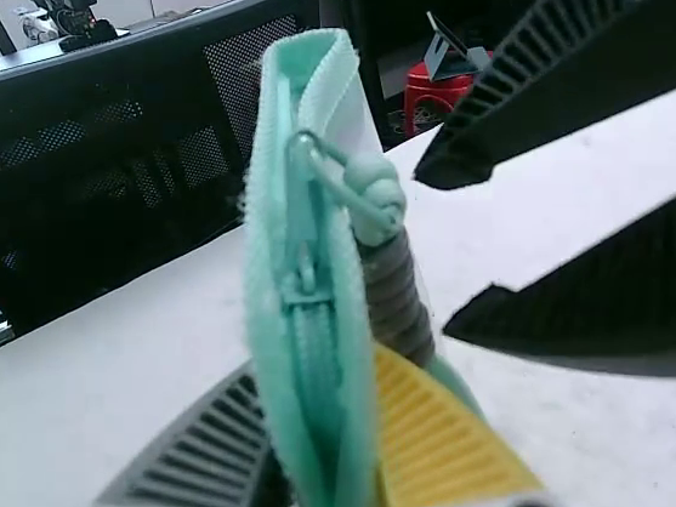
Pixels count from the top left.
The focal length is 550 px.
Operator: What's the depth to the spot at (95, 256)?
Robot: Its depth is about 0.596m.
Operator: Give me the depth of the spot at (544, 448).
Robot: It's about 0.271m away.
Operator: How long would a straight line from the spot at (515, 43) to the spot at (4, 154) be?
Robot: Roughly 0.500m.
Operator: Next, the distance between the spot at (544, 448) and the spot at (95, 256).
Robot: ~0.494m
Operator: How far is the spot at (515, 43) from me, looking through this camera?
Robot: Somewhere near 0.097m.
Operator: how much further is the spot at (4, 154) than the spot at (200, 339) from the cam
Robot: It's 0.069m farther away.
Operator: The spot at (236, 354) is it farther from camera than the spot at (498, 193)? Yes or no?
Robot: No.
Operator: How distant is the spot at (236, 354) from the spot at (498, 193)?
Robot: They're about 0.257m apart.
